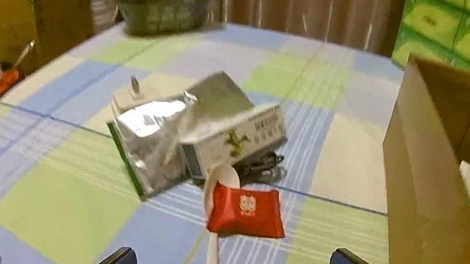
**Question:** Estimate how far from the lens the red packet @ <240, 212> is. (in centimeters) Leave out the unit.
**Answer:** 29.6

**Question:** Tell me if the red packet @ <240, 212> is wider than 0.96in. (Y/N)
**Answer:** Y

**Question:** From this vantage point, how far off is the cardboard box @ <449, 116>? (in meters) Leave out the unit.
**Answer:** 0.348

